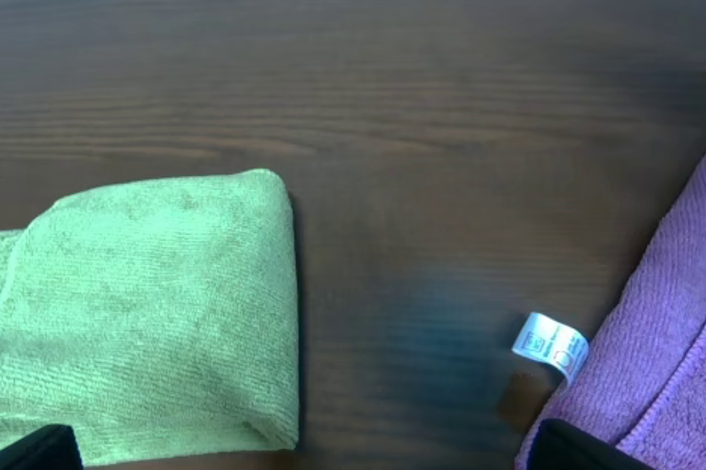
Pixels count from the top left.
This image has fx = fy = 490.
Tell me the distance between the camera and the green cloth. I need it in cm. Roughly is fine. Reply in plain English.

The camera is separated from the green cloth by 19 centimeters.

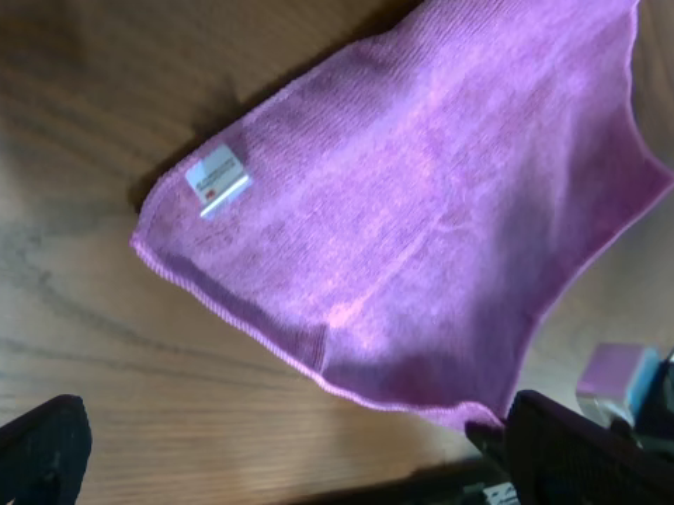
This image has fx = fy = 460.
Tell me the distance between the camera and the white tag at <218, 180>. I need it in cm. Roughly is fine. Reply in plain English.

The camera is separated from the white tag at <218, 180> by 18 centimeters.

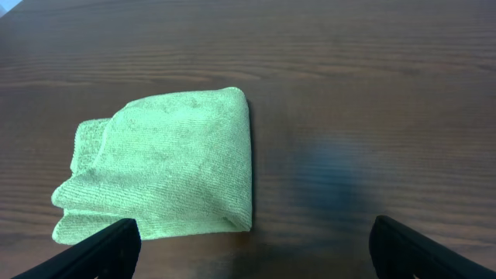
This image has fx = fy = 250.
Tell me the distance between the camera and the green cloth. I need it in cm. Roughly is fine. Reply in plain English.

The camera is separated from the green cloth by 19 centimeters.

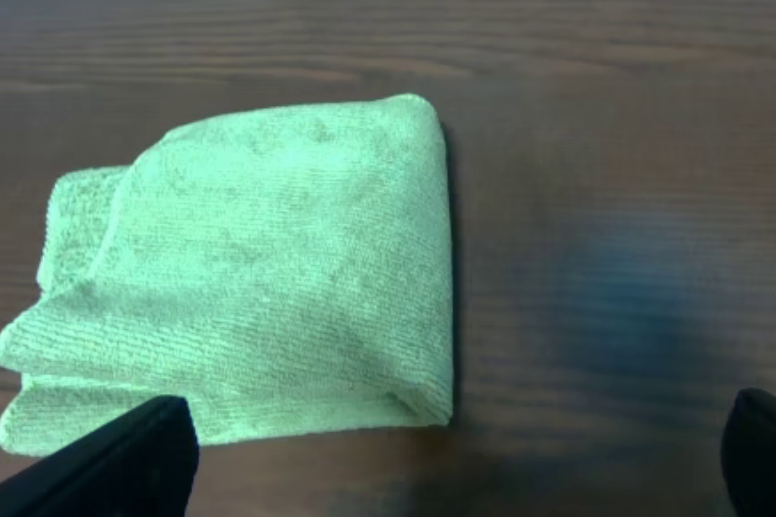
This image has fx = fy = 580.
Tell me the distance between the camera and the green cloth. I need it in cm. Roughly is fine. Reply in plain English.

The camera is separated from the green cloth by 19 centimeters.

